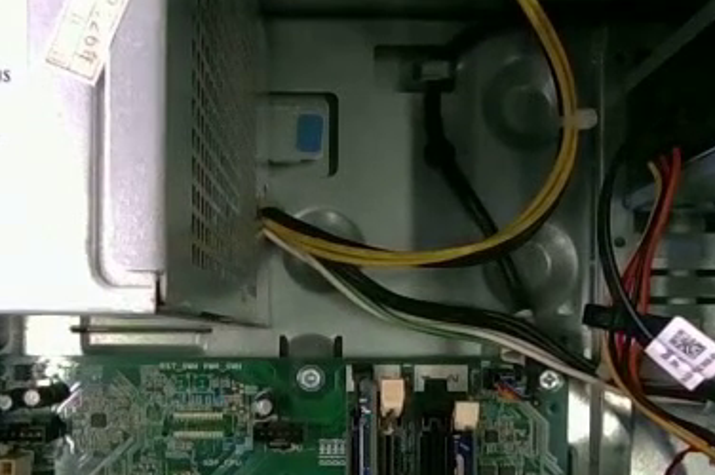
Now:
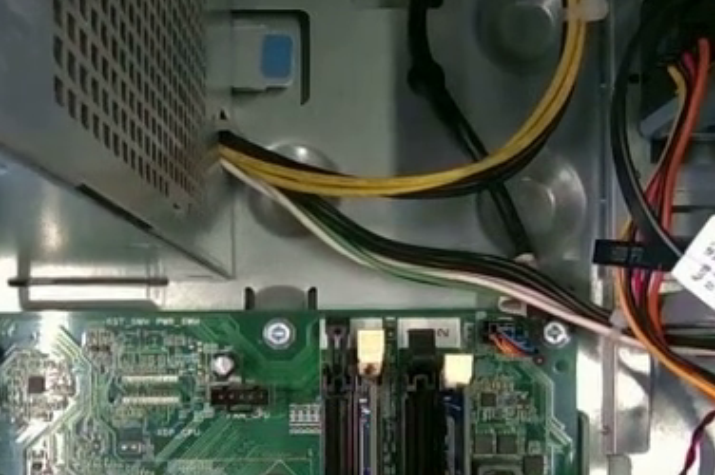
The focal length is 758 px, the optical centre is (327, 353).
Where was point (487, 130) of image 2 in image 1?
[493, 202]
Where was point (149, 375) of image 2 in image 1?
[197, 412]
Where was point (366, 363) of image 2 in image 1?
[388, 408]
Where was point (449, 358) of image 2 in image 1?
[459, 405]
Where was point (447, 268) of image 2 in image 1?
[457, 323]
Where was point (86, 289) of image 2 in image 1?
[140, 335]
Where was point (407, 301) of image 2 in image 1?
[421, 350]
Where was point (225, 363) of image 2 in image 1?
[266, 406]
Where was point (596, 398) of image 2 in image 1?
[584, 431]
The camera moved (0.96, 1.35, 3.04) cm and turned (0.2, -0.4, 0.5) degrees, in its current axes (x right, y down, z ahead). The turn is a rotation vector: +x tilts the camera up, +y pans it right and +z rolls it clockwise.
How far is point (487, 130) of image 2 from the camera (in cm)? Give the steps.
Match in image 1: (493, 202)
Lens distortion: small
Corrected for the turn = (493, 202) rotated by (-0.2, 0.4, -0.5) degrees = (497, 203)
Parallax in y = 203 - 130 = 73 px
Pixels from centre = 203 - 353 = -150 px
Depth = (focal length * move down - pixels from centre * move ahead) / parallax = (758 * 1.35 - (-150) * 3.04) / 73 = (1023.3 - (-456)) / 73 = 1479.3 / 73 = 20.3 cm
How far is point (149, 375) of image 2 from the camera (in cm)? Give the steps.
Match in image 1: (197, 412)
Lens distortion: small
Corrected for the turn = (197, 412) rotated by (-0.2, 0.4, -0.5) degrees = (203, 416)
Parallax in x = 203 - 149 = 54 px
Pixels from centre = 203 - 327 = -124 px
Depth = (focal length * move right - pixels from centre * move ahead) / parallax = (758 * 0.96 - (-124) * 3.04) / 54 = (727.68 - (-376.96)) / 54 = 1104.64 / 54 = 20.5 cm
